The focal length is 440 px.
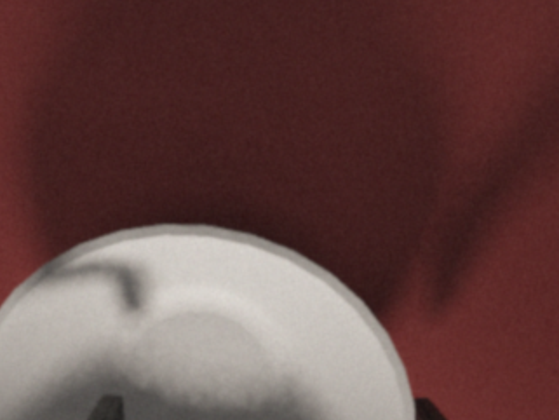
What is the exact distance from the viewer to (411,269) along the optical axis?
0.172 metres

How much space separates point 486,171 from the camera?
0.554 feet

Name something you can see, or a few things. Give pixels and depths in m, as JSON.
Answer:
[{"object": "bowl", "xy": [206, 389], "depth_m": 0.169}]

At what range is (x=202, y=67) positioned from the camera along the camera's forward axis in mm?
155

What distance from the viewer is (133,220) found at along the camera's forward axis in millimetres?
161

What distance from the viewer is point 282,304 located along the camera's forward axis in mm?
156

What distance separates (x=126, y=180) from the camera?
15.8cm

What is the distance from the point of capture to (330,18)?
0.514 feet

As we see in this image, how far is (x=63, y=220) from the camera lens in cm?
15.9
